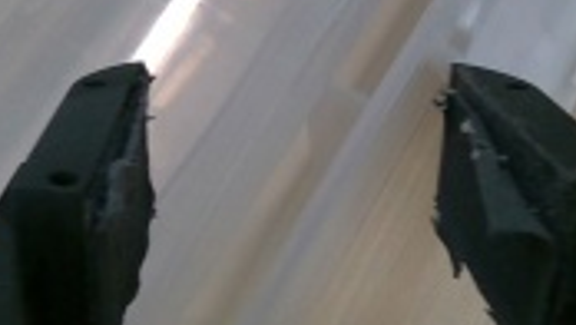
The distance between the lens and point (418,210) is 0.27 m.
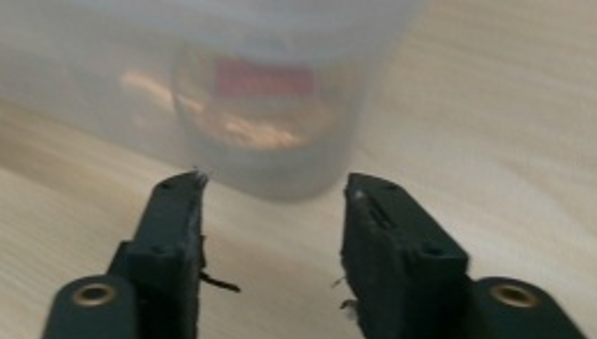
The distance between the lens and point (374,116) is 0.21 m.
